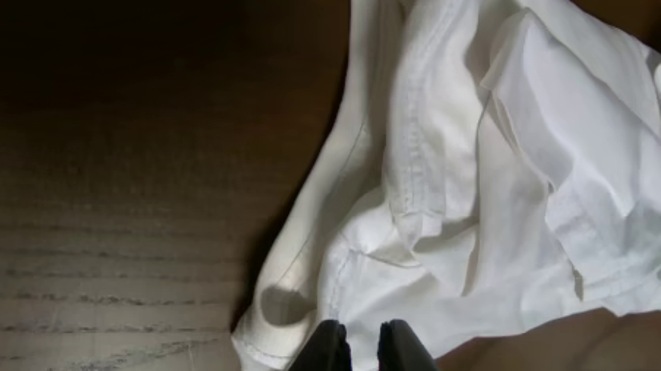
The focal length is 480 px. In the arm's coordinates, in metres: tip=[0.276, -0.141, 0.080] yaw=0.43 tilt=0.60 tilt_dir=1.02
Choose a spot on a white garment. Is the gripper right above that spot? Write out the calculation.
White garment: pixel (544, 167)
Spot straight below the gripper: (239, 237)
Error right in the image: about 0.102 m
Error up in the image: about 0.027 m
Image right, in the arm's axes = (cos(yaw), sin(yaw)) = (cos(0.43), sin(0.43)) = (0.909, 0.417)
Image up, in the arm's axes = (-sin(yaw), cos(yaw)) = (-0.417, 0.909)
Move = error right * image right + error up * image up = 0.102 * (0.909, 0.417) + 0.027 * (-0.417, 0.909) = (0.081, 0.067) m
New position = tip + move = (0.276, -0.141) + (0.081, 0.067) = (0.357, -0.074) m
Distance to move = sqrt(0.081^2 + 0.067^2) = 0.105 m
Lined up (within 0.02 m)? 0.105 >= 0.02, so no
